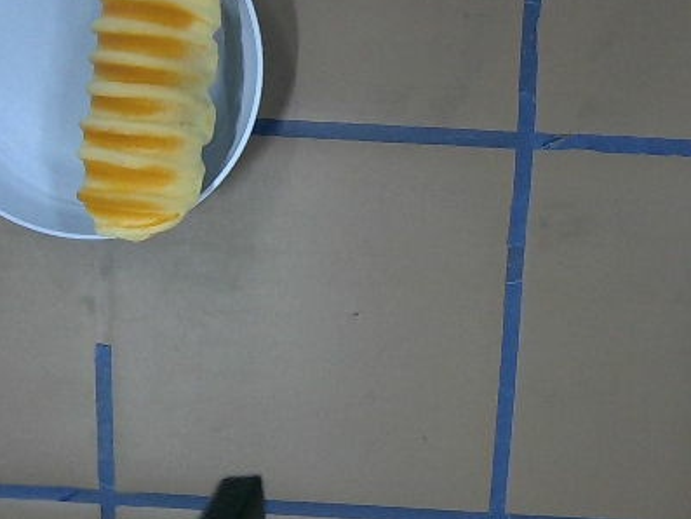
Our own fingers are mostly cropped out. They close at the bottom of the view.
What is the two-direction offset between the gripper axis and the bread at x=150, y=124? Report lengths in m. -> Left 0.164 m, up 0.072 m
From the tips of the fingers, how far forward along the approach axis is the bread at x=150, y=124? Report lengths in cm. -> 26.0 cm
